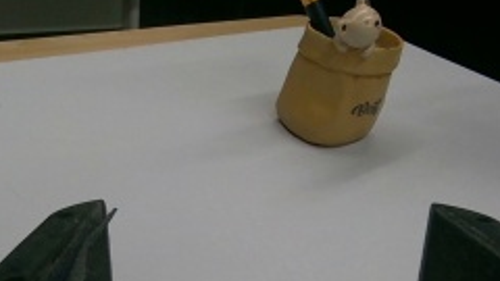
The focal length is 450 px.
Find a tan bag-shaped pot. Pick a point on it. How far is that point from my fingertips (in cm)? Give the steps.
Where the fingertips would meet: at (260, 240), depth ≈ 11.4 cm
Tan bag-shaped pot: at (330, 100), depth ≈ 33.0 cm
Forward = object depth − fingertip depth = 33.0 − 11.4 = 21.6 cm
Right of the fingertips ≈ 7.0 cm
Down from the fingertips ≈ -8.8 cm
Distance = √(forward² + right² + down²) = √(21.6² + 7.0² + (-8.8)²) = 24.4 cm
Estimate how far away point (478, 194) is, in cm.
33.6
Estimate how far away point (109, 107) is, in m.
0.353
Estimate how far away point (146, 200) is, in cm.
27.0
